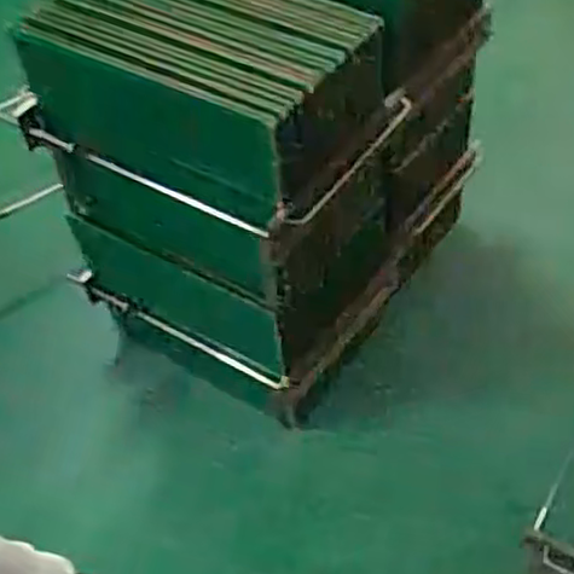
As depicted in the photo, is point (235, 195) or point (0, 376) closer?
point (235, 195)

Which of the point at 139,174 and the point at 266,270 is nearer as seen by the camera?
the point at 139,174

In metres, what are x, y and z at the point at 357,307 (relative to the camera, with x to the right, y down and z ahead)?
(0.148, 0.043, 1.738)

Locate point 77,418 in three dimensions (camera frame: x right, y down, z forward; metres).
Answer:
(-0.502, 0.320, 2.039)

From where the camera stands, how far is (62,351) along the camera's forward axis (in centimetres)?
201.5

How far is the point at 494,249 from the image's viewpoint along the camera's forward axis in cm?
213.8

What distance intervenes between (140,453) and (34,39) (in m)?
0.988

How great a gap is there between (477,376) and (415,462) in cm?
24.9

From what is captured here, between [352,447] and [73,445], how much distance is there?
0.701 m

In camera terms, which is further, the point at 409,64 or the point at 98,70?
the point at 409,64

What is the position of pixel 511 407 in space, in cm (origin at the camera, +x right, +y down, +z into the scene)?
(49.4, 26.5, 176.7)

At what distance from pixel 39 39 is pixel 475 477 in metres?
1.207

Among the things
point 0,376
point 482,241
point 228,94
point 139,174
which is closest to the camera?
point 228,94

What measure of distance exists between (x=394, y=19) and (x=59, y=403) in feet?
3.857

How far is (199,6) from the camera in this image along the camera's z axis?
1.537m

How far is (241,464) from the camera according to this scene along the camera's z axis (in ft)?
6.323

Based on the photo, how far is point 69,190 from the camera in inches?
67.96

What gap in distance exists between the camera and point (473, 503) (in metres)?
1.761

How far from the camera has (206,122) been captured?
132.5 centimetres

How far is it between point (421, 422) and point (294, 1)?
0.933 m

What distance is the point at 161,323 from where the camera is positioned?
1876 mm

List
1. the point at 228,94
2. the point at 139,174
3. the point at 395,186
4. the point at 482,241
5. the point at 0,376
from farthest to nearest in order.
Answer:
the point at 482,241, the point at 0,376, the point at 395,186, the point at 139,174, the point at 228,94

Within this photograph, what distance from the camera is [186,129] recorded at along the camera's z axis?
4.418 feet
